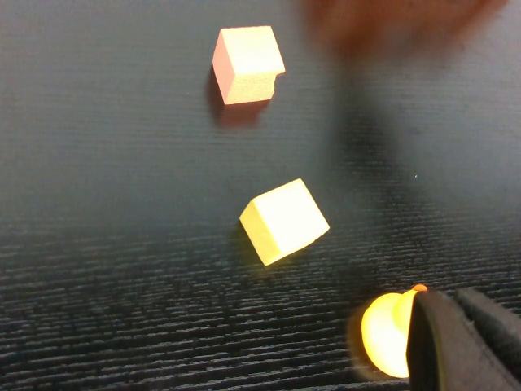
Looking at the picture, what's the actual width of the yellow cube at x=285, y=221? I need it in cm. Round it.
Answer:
5 centimetres.
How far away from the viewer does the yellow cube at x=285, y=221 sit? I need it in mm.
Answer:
296 millimetres.
